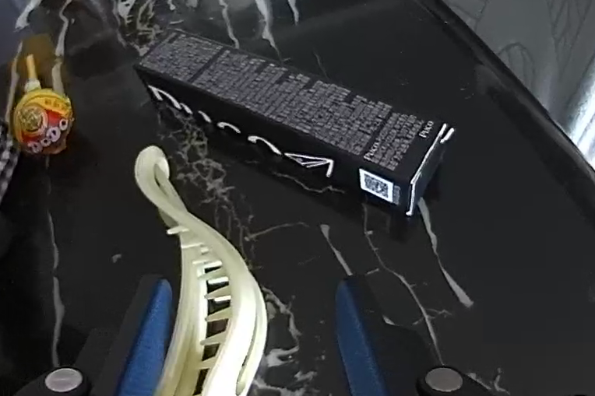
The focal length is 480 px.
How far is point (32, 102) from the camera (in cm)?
17.7
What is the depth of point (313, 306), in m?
0.13
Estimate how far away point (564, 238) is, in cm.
12.5
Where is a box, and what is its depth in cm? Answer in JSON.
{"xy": [343, 137], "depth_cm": 14.0}
